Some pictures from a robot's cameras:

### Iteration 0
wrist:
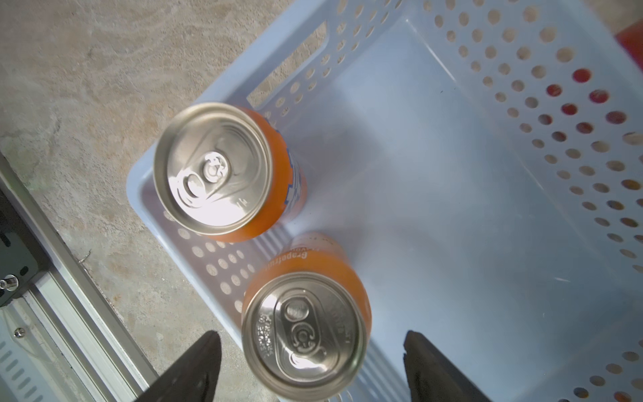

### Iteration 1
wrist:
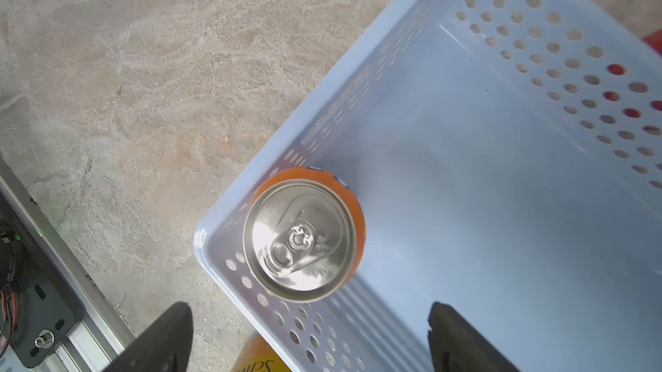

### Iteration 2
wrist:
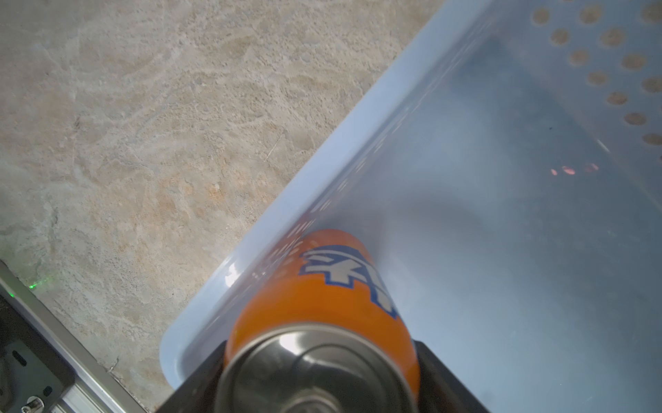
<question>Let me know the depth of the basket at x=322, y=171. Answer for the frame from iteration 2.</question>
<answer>86 millimetres.</answer>
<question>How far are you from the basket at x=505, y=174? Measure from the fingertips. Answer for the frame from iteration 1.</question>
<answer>213 millimetres.</answer>
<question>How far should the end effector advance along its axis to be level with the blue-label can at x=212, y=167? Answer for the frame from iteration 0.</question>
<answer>36 millimetres.</answer>
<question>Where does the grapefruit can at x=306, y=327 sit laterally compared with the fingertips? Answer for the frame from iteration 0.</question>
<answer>Left: 3 millimetres.</answer>
